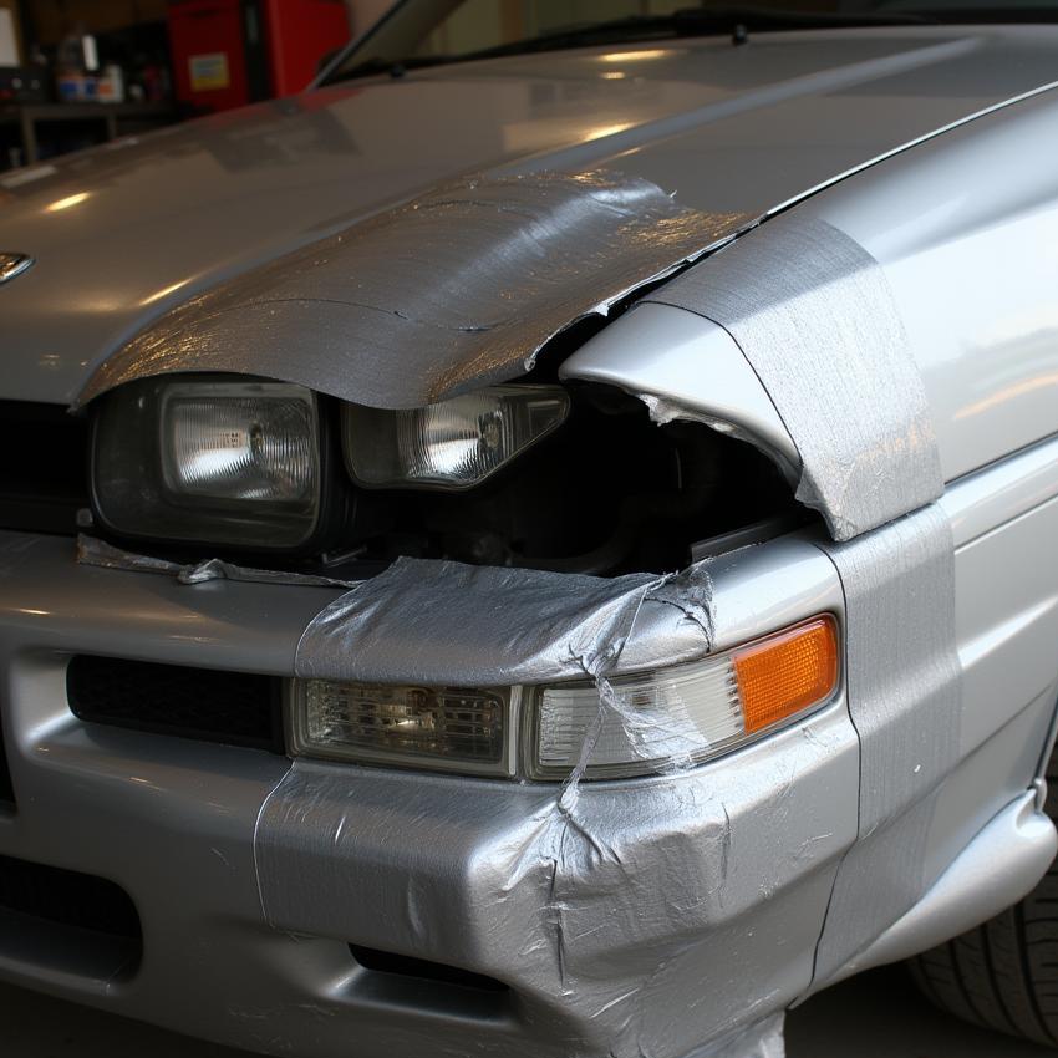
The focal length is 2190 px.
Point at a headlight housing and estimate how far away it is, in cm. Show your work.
Pixel: (210, 462)
Endpoints: (93, 457), (323, 469)
Span in the image = √((323 − 93)² + (469 − 457)²) = 230 px
Real span ≈ 17.3 cm
Distance from the camera = focal length × real span ÷ span in the image = 2190 × 17.3 ÷ 230 = 164.7 cm
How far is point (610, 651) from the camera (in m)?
1.471
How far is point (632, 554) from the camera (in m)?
1.620
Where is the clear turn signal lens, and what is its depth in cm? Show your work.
Pixel: (686, 705)
Endpoints: (535, 751), (839, 661)
Span in the image = √((839 − 535)² + (751 − 661)²) = 317 px
Real span ≈ 21.6 cm
Distance from the camera = focal length × real span ÷ span in the image = 2190 × 21.6 ÷ 317 = 149.2 cm
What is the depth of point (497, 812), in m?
1.477
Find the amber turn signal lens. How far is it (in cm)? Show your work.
Pixel: (787, 674)
Endpoints: (743, 713), (835, 626)
Span in the image = √((835 − 743)² + (713 − 626)²) = 127 px
Real span ≈ 8.9 cm
Distance from the camera = focal length × real span ÷ span in the image = 2190 × 8.9 ÷ 127 = 153.5 cm
